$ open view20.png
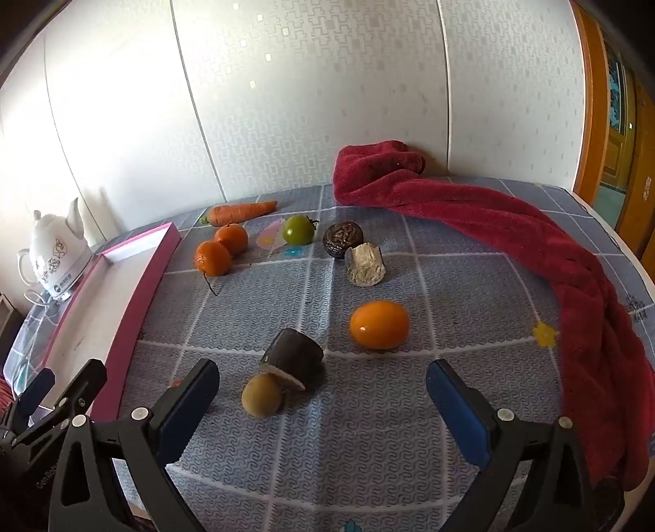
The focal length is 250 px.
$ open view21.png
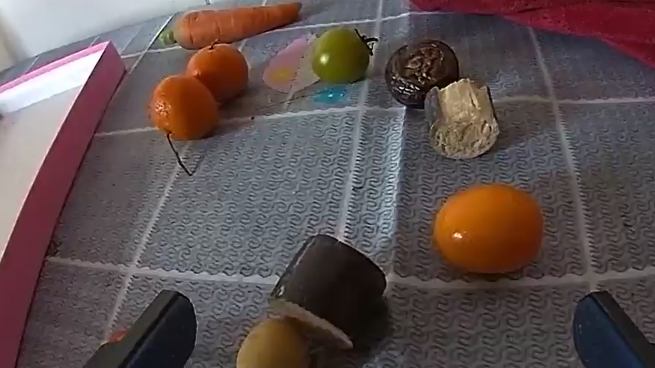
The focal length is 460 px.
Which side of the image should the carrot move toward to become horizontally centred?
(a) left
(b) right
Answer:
(b) right
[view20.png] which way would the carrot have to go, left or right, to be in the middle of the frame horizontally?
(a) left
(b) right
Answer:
(b) right
